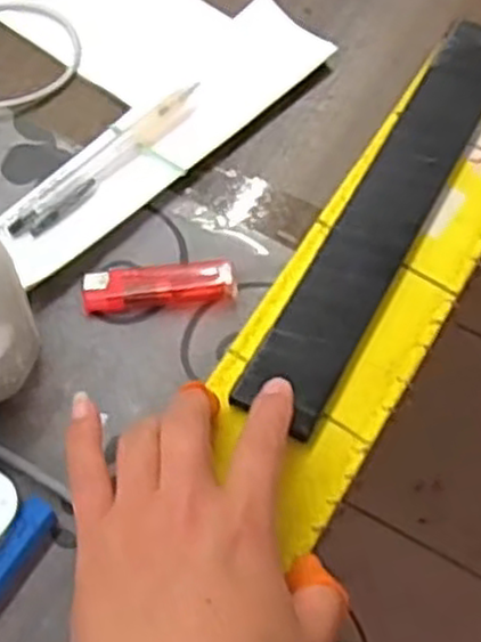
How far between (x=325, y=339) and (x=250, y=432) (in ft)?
0.25

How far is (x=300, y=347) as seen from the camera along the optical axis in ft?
1.34

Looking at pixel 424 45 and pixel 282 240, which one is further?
pixel 424 45

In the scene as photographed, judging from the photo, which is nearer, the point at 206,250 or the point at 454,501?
the point at 206,250

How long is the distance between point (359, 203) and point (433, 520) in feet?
2.30

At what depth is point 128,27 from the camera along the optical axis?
1.742 ft

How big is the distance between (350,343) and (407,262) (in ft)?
0.19

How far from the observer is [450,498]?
1067mm

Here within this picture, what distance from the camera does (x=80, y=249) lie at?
1.475ft

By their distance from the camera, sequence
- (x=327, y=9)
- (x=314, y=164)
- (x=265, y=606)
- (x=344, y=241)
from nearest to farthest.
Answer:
(x=265, y=606) → (x=344, y=241) → (x=314, y=164) → (x=327, y=9)

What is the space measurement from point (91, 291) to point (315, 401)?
127 mm

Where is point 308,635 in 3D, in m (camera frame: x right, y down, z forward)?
(0.025, 0.118, 0.318)

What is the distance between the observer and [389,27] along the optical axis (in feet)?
1.78

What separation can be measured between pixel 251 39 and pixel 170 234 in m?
0.14

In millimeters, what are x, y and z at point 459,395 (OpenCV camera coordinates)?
(279, 95, 1107)

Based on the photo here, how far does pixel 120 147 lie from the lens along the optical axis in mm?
477

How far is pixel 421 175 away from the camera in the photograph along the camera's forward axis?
461 millimetres

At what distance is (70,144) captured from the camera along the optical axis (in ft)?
1.60

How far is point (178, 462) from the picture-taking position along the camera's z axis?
33.4cm

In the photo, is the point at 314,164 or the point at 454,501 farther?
the point at 454,501

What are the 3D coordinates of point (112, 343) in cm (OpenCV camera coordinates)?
(-6.6, 1.2, 43.1)

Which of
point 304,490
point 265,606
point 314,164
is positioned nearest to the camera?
point 265,606

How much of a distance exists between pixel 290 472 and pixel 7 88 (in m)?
0.30
